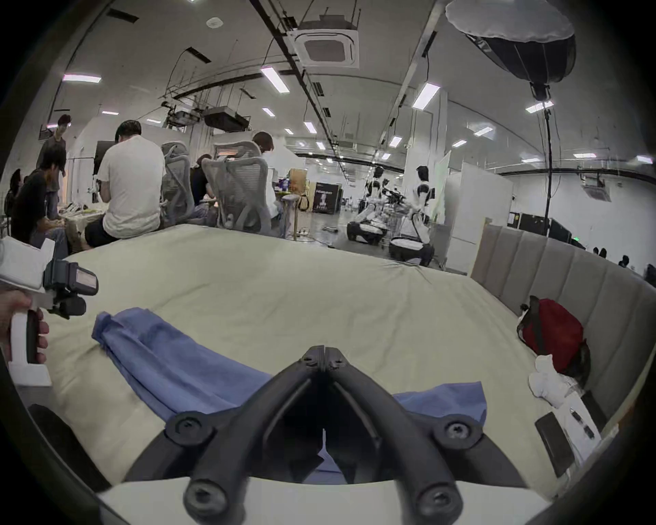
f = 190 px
Query: Which lies at the greater depth: the spot at pixel <337, 145> or the spot at pixel <461, 268>? Tell me briefly.
Result: That's the spot at pixel <337, 145>.
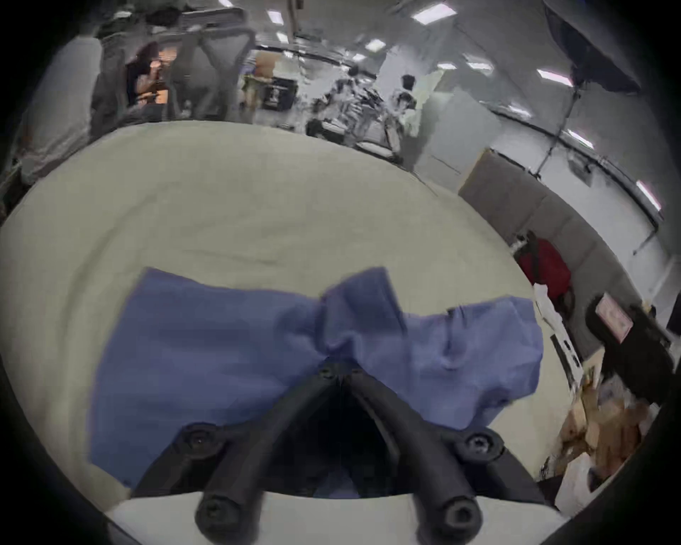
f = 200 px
Query: Which lies at the greater depth: the spot at pixel <512, 285> or the spot at pixel <423, 146>? Tell me briefly.
Result: That's the spot at pixel <423, 146>.
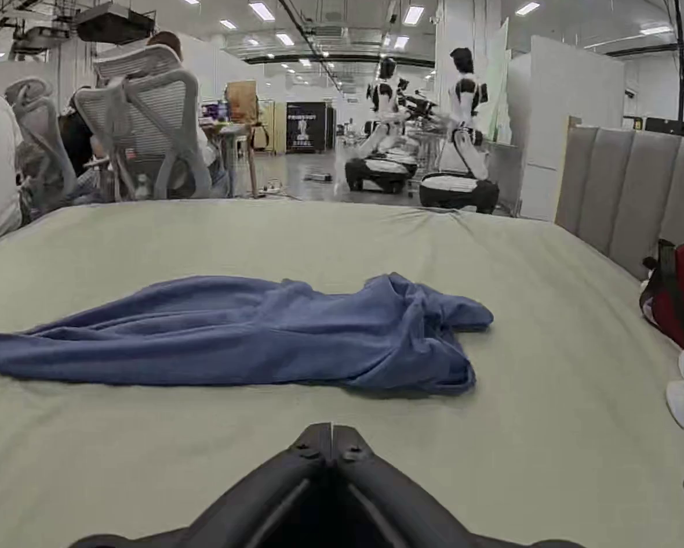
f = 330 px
Query: Which lies at the greater depth: the spot at pixel <286, 277> or the spot at pixel <145, 162>? Tell me briefly.
Result: That's the spot at pixel <145, 162>.
